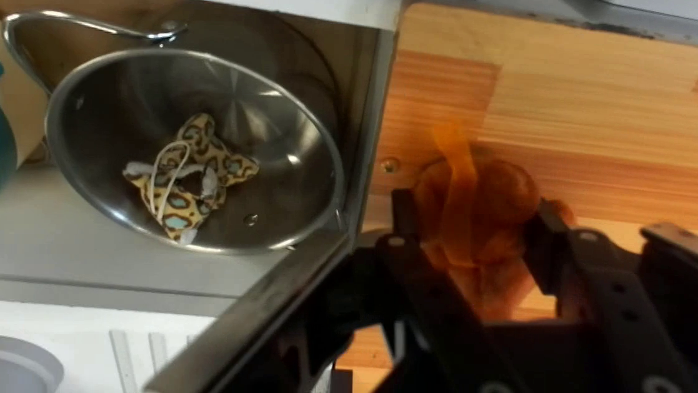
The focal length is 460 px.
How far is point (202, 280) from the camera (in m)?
0.230
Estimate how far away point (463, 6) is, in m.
0.133
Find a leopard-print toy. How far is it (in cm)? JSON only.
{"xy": [200, 176], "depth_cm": 23.8}
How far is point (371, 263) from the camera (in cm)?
11.9
